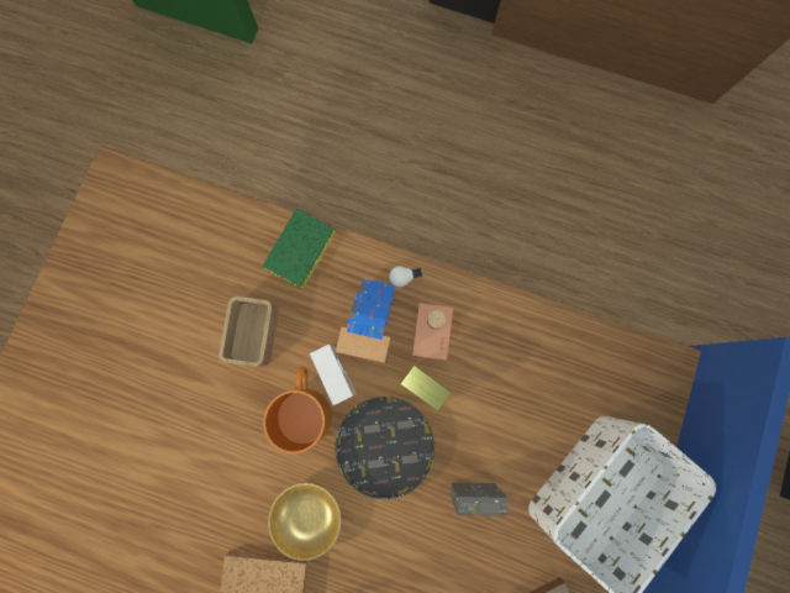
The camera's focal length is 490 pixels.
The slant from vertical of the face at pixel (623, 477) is 90°.
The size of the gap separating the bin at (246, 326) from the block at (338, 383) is 8 centimetres.
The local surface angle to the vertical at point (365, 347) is 90°.
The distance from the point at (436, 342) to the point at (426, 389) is 10 centimetres.
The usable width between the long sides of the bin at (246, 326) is 6 centimetres.
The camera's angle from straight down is 9°.
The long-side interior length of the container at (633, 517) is 20 centimetres.
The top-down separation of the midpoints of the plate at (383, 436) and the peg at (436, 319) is 22 centimetres.
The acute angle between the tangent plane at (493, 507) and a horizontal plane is 0°.
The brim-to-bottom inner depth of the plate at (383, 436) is 2 centimetres.
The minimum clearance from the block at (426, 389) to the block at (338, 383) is 7 centimetres.
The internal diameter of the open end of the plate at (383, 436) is 15 centimetres.
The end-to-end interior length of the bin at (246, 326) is 9 centimetres.
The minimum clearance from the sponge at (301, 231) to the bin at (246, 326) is 4 centimetres.
